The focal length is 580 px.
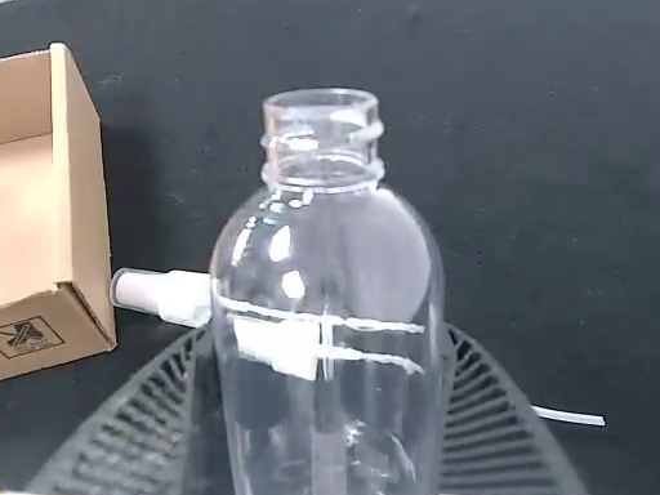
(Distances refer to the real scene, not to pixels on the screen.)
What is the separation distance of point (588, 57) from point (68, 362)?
11.43 inches

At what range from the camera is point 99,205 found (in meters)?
0.270

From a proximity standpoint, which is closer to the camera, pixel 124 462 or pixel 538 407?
pixel 124 462

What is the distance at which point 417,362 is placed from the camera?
0.431 feet

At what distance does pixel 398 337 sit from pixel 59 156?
178mm

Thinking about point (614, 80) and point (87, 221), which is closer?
point (87, 221)

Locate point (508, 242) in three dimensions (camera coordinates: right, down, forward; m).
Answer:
(0.077, -0.002, 0.254)

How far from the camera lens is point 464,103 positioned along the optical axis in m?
0.298

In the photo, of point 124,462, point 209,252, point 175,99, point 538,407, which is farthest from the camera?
point 175,99

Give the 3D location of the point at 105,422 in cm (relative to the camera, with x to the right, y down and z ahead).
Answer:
(-4.6, 3.5, 11.8)

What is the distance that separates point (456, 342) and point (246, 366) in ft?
0.169

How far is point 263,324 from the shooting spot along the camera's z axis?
0.408 feet

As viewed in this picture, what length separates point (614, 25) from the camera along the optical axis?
31.7cm

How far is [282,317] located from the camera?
0.123 m

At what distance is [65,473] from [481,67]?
0.277 metres

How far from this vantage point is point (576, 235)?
253 millimetres

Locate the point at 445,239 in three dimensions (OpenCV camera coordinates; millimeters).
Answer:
(51, -4, 258)

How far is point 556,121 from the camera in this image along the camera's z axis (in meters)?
0.287

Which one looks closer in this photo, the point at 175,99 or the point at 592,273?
the point at 592,273

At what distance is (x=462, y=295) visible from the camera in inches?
9.57

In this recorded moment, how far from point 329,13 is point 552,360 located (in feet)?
0.763

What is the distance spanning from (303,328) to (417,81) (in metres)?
0.220

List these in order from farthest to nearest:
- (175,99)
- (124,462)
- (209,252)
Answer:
(175,99) > (209,252) > (124,462)
